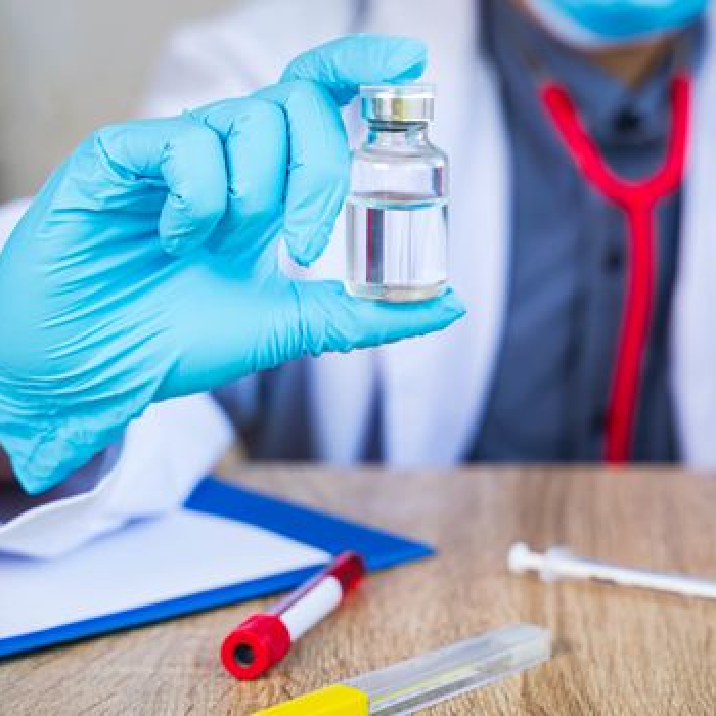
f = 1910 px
[request] How long is it, the glass vial at (397, 199)?
A. 6.2 centimeters
B. 9.4 centimeters
C. 14.4 centimeters
D. 21.9 centimeters
[reply] A. 6.2 centimeters
[request] Jaw opening for the glass vial at (397, 199)?
A. 2.8 centimeters
B. 1.6 centimeters
[reply] A. 2.8 centimeters
[request] Please, the length of the vial metal cap at (397, 103)?
A. 16.8 centimeters
B. 8.1 centimeters
C. 1.9 centimeters
D. 3.9 centimeters
[reply] C. 1.9 centimeters
